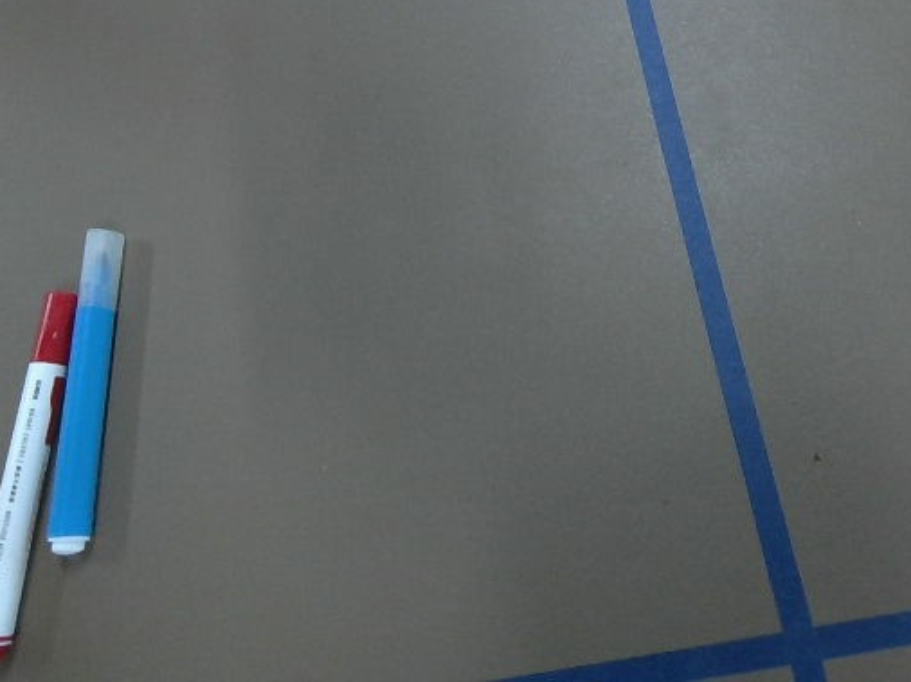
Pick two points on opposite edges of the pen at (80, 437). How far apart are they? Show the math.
True span: about 13.3 cm
Endpoints: (68, 555), (102, 232)
Apparent span = sqrt((102 - 68)^2 + (555 - 232)^2) = 325 px
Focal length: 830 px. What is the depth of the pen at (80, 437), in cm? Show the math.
Depth = focal length * true span / apparent span = 830 * 13.3 / 325 = 34.0 cm
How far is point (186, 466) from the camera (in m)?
0.33
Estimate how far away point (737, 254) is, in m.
0.32
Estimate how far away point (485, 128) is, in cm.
35.8
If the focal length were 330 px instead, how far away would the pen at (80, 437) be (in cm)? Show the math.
Depth = focal length * true span / apparent span = 330 * 13.3 / 325 = 13.5 cm
